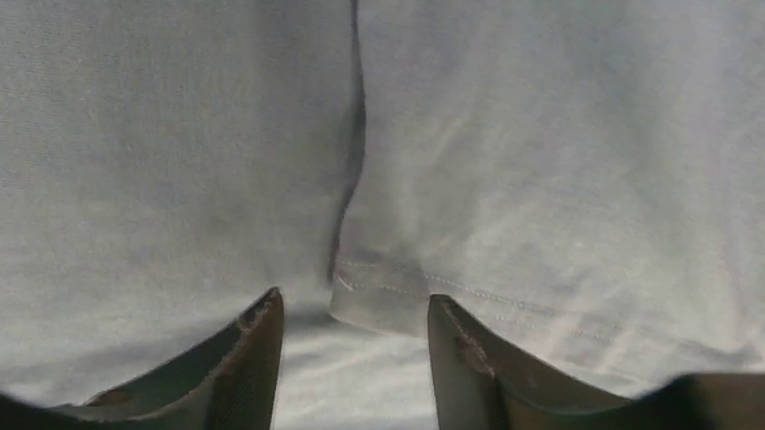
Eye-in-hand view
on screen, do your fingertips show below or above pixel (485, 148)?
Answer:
The fingertips appear below pixel (485, 148) in the frame.
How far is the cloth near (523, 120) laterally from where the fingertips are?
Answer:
Something like 1.8 inches to the right.
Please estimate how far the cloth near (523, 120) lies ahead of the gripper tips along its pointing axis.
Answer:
The cloth near (523, 120): 1.2 inches.
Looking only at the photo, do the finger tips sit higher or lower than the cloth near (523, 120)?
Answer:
The finger tips are lower in the photo.
